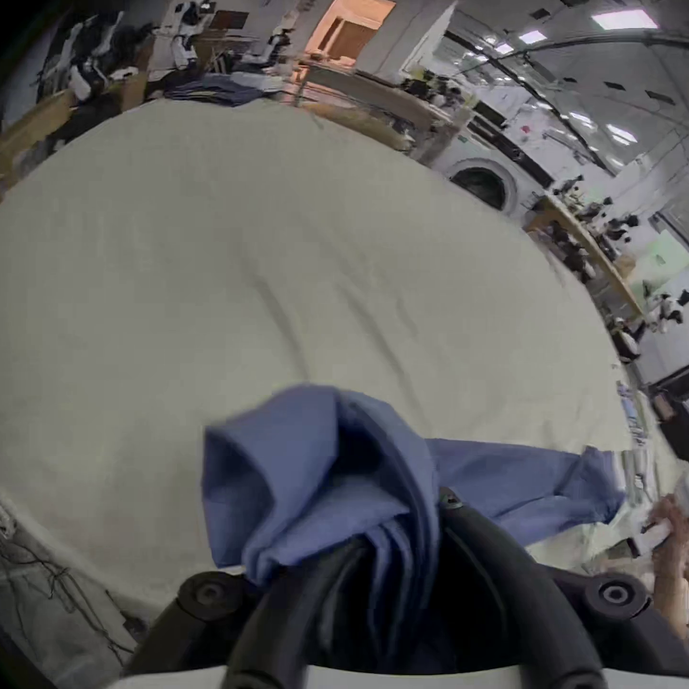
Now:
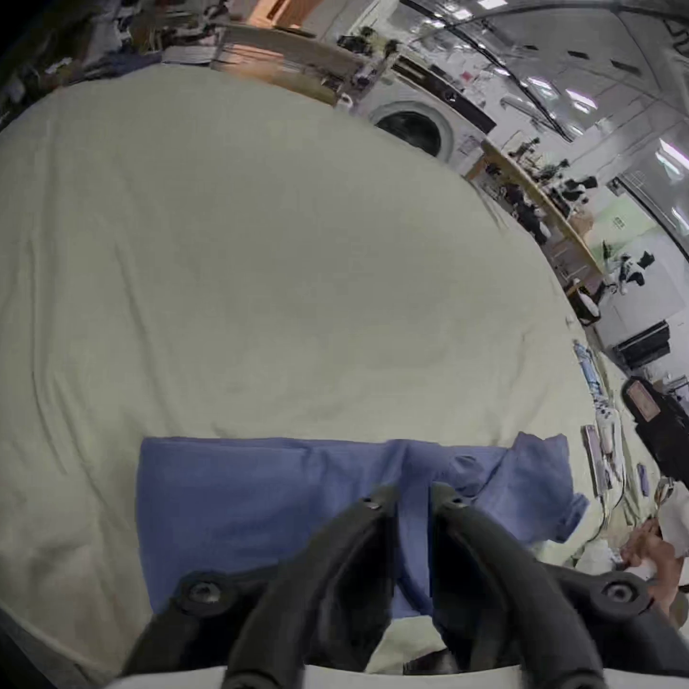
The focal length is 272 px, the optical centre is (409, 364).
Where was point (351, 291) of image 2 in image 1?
[491, 349]
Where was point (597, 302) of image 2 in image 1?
[637, 340]
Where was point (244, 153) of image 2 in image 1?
[398, 227]
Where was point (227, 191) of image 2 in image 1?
[405, 265]
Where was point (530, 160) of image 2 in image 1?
[574, 197]
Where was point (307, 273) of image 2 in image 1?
[468, 336]
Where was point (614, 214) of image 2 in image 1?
[655, 251]
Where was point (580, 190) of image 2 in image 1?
[623, 229]
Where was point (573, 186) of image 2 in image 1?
[616, 225]
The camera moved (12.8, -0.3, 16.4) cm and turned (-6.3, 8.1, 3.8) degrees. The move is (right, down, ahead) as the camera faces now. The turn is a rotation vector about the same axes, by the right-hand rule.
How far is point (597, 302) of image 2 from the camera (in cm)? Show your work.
In image 1: (637, 340)
Lens distortion: too large to triangulate
Depth: about 351.7 cm
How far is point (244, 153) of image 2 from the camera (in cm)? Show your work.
In image 1: (398, 227)
Lens distortion: too large to triangulate
Depth: about 25.4 cm
